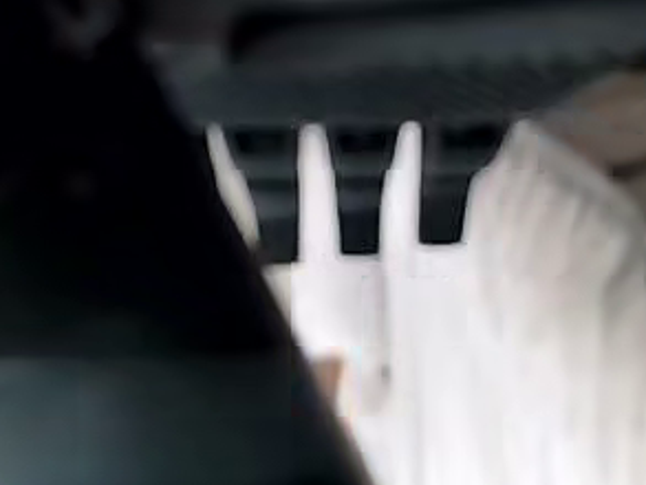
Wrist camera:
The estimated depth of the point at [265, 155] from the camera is 0.13 metres.
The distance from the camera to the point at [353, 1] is 0.06 metres.
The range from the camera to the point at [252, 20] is 0.06 metres.
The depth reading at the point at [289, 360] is 0.07 metres.
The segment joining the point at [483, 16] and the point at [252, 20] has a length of 0.02 metres.
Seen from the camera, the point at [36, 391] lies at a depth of 0.06 metres.
